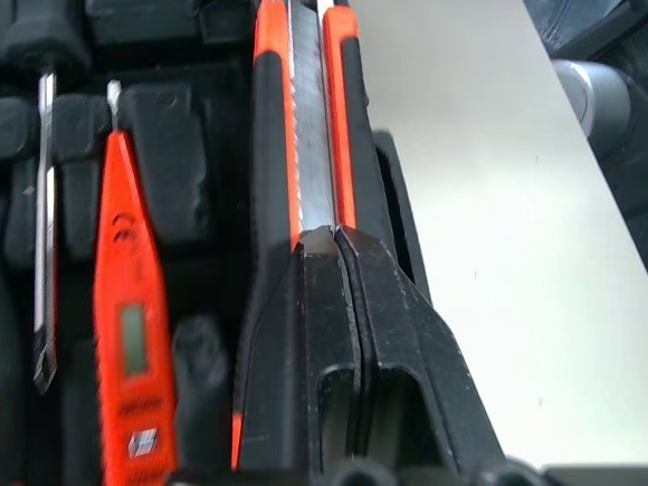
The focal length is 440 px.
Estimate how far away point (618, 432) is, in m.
0.137
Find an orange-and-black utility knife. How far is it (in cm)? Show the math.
Location: (136, 382)
Opposite edges: (94, 286), (163, 282)
Span in pixels = sqrt((163 - 94)^2 + (286 - 282)^2) = 69 px
True span: about 1.7 cm
Distance from the camera = focal length * true span / span in pixels = 440 * 1.7 / 69 = 10.8 cm
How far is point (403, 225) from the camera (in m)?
0.124
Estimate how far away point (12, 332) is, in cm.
10.7
